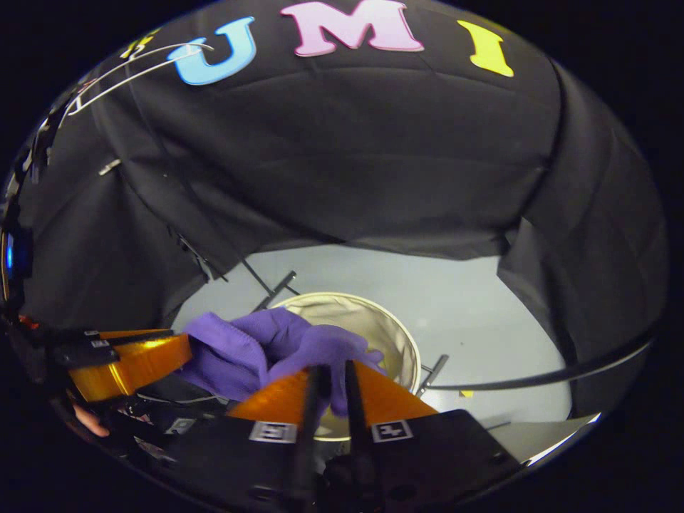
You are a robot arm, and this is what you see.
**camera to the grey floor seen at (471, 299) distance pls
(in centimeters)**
89.4 cm

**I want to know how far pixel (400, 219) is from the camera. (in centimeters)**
89.3 cm

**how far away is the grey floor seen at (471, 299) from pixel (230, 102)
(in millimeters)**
1236 mm

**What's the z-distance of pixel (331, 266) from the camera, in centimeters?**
109.6 cm

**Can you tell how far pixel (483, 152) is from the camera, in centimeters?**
58.6 cm

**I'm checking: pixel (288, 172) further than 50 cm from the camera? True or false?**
true

